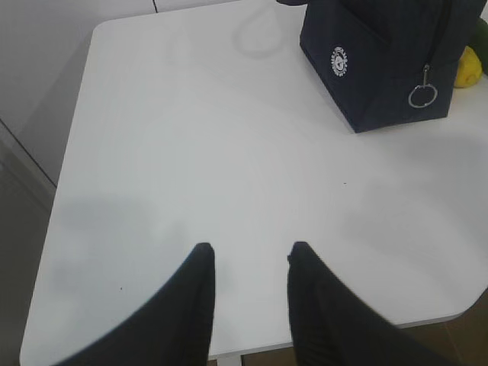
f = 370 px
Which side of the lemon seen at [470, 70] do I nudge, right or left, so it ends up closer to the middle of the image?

Right

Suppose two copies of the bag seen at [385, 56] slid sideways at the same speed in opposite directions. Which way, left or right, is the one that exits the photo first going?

Right

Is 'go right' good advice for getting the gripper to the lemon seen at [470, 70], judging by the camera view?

Yes

